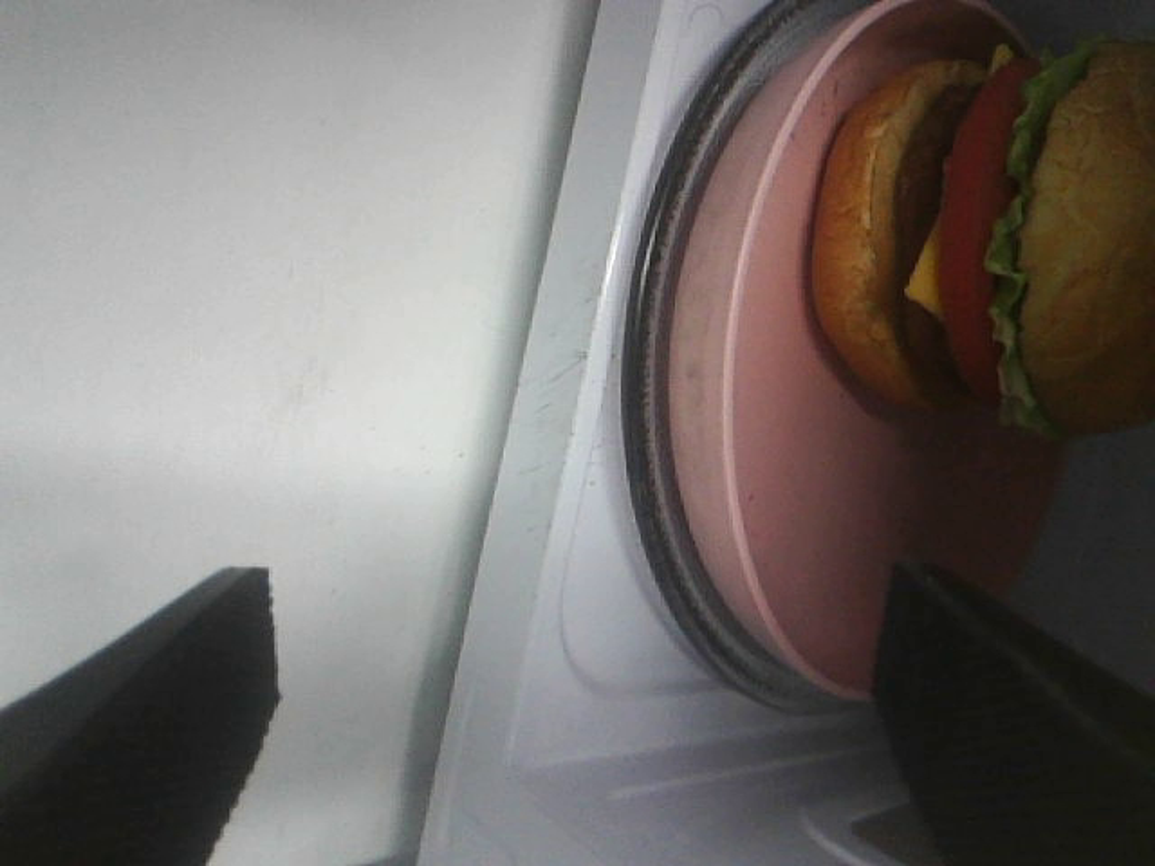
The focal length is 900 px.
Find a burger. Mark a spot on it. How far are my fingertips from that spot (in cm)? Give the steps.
Where the fingertips would meet: at (578, 632), depth ≈ 12.0 cm
Burger: at (984, 248), depth ≈ 21.9 cm
Forward = object depth - fingertip depth = 21.9 - 12.0 = 9.9 cm
Right of the fingertips ≈ 9.8 cm
Down from the fingertips ≈ -6.7 cm
Total distance = sqrt(forward^2 + right^2 + down^2) = sqrt(9.9^2 + 9.8^2 + (-6.7)^2) = 15.5 cm
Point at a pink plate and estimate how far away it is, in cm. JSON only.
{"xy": [813, 486], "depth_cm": 28.0}
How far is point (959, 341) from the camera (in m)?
0.232
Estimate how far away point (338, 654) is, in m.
0.250
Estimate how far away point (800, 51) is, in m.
0.239
